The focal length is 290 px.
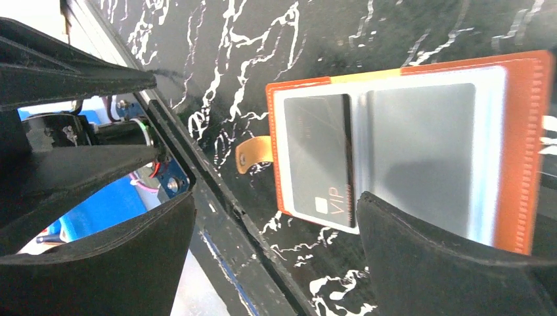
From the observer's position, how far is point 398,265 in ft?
0.319

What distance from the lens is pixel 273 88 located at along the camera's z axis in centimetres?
20.8

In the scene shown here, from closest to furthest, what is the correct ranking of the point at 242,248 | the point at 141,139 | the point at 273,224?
1. the point at 273,224
2. the point at 242,248
3. the point at 141,139

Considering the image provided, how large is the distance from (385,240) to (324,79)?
0.107m

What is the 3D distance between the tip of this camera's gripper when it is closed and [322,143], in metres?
0.055

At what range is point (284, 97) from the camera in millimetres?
198

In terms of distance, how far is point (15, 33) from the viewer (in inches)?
5.85

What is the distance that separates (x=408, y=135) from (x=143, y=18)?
0.318 metres

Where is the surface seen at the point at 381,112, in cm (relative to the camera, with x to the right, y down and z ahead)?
(5.7, -2.7, 15.9)

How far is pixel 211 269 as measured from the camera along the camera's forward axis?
0.365 m

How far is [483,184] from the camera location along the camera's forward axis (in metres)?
0.135

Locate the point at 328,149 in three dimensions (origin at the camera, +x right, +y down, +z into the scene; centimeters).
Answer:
(3.2, -0.8, 18.2)

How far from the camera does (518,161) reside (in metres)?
0.126

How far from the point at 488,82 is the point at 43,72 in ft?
0.648

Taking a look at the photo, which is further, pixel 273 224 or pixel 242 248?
pixel 242 248

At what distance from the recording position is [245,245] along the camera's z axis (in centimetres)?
30.6

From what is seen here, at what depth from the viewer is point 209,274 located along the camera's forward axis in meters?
0.370

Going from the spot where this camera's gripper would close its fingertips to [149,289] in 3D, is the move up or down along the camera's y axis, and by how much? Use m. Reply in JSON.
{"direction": "down", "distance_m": 0.024}

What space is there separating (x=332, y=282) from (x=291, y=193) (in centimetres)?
8.0

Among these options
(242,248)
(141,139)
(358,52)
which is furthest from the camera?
(141,139)

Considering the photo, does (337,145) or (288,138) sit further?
(288,138)

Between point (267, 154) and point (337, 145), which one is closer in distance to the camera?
point (337, 145)

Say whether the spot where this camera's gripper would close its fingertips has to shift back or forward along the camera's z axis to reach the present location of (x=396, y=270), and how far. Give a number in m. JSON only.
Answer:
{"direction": "back", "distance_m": 0.050}

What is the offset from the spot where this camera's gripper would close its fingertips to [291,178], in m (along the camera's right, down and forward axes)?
(0.012, -0.006, 0.063)

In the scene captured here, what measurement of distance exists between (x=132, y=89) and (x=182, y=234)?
0.296 ft

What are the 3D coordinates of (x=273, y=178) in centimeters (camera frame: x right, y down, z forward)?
(-0.5, 1.5, 24.3)

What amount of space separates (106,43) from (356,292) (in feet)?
1.515
